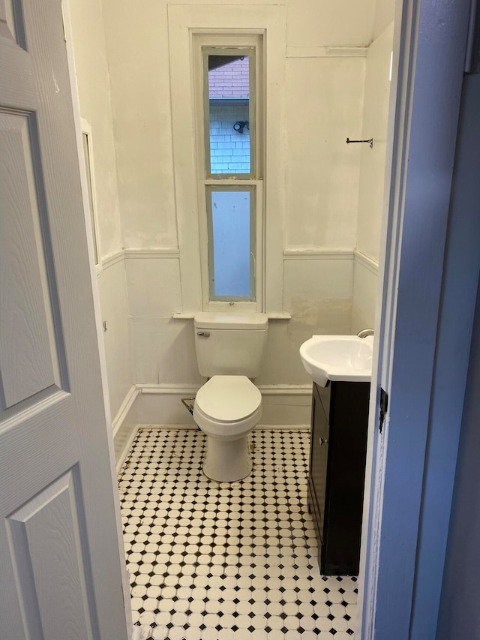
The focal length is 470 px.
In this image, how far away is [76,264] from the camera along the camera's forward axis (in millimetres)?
998

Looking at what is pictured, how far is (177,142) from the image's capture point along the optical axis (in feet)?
8.20

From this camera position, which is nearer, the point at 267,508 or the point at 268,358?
the point at 267,508

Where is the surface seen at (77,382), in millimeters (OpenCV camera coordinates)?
(-358, 137, 1028)

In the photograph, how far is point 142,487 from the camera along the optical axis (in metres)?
2.38

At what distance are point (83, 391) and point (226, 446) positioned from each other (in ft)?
4.60

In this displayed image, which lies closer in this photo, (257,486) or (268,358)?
(257,486)

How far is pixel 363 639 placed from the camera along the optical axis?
1.21 metres

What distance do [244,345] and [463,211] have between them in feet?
5.82

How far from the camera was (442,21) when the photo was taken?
0.84m

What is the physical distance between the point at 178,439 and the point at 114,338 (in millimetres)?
772

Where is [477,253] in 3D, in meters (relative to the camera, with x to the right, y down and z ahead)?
(0.47, -0.13, 0.92)

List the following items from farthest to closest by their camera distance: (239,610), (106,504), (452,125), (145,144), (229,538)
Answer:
(145,144)
(229,538)
(239,610)
(106,504)
(452,125)

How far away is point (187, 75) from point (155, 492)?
2.13 metres

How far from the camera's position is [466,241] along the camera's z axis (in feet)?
3.02

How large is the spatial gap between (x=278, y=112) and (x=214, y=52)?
474 mm

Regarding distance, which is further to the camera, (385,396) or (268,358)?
(268,358)

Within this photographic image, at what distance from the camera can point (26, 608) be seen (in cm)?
95

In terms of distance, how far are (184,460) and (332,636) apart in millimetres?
1248

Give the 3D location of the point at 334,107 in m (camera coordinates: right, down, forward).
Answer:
(0.49, -1.11, 2.43)

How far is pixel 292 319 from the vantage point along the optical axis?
2.75 m

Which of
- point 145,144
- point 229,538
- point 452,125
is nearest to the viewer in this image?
point 452,125

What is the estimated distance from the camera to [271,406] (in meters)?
2.91
